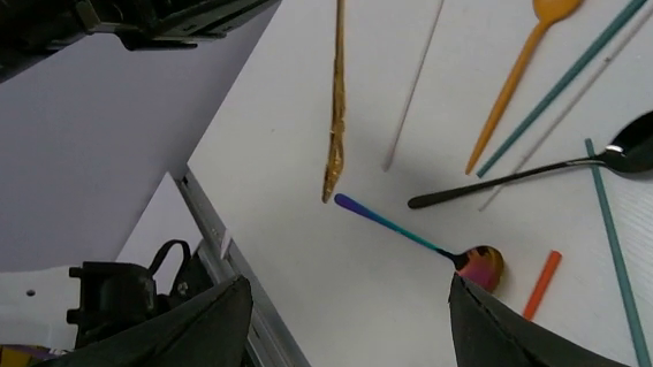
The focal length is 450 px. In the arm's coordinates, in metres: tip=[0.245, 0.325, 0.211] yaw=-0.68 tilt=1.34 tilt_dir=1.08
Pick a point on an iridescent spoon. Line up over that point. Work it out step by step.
Iridescent spoon: pixel (480, 266)
Going straight down, the gripper lands at: (548, 353)
Error right in the image ≈ -0.031 m
Error up in the image ≈ 0.059 m
Image right, in the arm's axes = (cos(yaw), sin(yaw)) = (cos(-0.68), sin(-0.68)) = (0.778, -0.629)
Image up, in the arm's axes = (-sin(yaw), cos(yaw)) = (0.629, 0.778)
Move = error right × image right + error up × image up = -0.031 × (0.778, -0.629) + 0.059 × (0.629, 0.778) = (0.013, 0.065) m
New position = tip + move = (0.245, 0.325) + (0.013, 0.065) = (0.258, 0.390) m
Distance to move = √(0.013² + 0.065²) = 0.066 m
Lined up to begin with (within 0.02 m)? 0.066 ≥ 0.02, so no
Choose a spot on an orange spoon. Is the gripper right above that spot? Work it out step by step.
Orange spoon: pixel (524, 52)
Going straight down, the gripper lands at: (548, 353)
Error right in the image ≈ 0.020 m (measured parallel to the ground, though from here the point appears left of the landing spot)
Error up in the image ≈ 0.227 m
Image right, in the arm's axes = (cos(yaw), sin(yaw)) = (cos(-0.68), sin(-0.68)) = (0.778, -0.629)
Image up, in the arm's axes = (-sin(yaw), cos(yaw)) = (0.629, 0.778)
Move = error right × image right + error up × image up = 0.020 × (0.778, -0.629) + 0.227 × (0.629, 0.778) = (0.158, 0.164) m
New position = tip + move = (0.245, 0.325) + (0.158, 0.164) = (0.403, 0.489) m
Distance to move = √(0.158² + 0.164²) = 0.228 m
Lined up (within 0.02 m)? 0.228 ≥ 0.02, so no
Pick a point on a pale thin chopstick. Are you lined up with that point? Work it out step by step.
Pale thin chopstick: pixel (420, 63)
Going straight down, the gripper lands at: (548, 353)
Error right in the image ≈ -0.076 m
Error up in the image ≈ 0.274 m
Image right, in the arm's axes = (cos(yaw), sin(yaw)) = (cos(-0.68), sin(-0.68)) = (0.778, -0.629)
Image up, in the arm's axes = (-sin(yaw), cos(yaw)) = (0.629, 0.778)
Move = error right × image right + error up × image up = -0.076 × (0.778, -0.629) + 0.274 × (0.629, 0.778) = (0.113, 0.261) m
New position = tip + move = (0.245, 0.325) + (0.113, 0.261) = (0.358, 0.586) m
Distance to move = √(0.113² + 0.261²) = 0.284 m
Lined up (within 0.02 m)? 0.284 ≥ 0.02, so no
